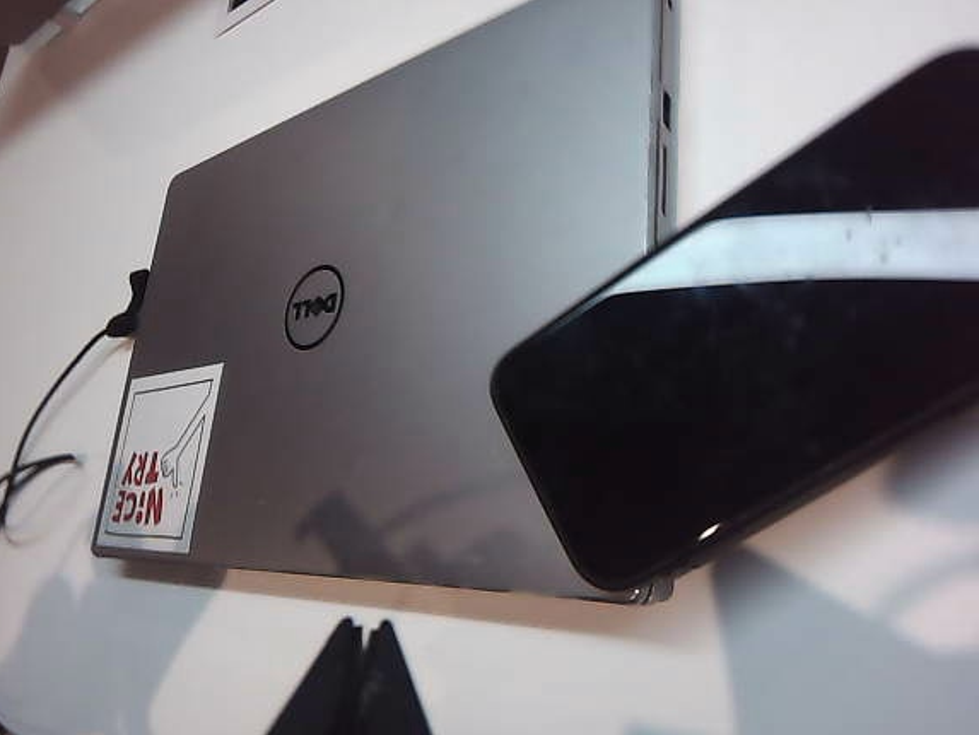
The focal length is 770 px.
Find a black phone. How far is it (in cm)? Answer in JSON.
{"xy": [798, 329], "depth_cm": 20.1}
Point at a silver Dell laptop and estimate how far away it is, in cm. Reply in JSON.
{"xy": [351, 267], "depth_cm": 33.9}
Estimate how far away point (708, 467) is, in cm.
20.2
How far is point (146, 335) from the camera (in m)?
0.446
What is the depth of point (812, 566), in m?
0.201
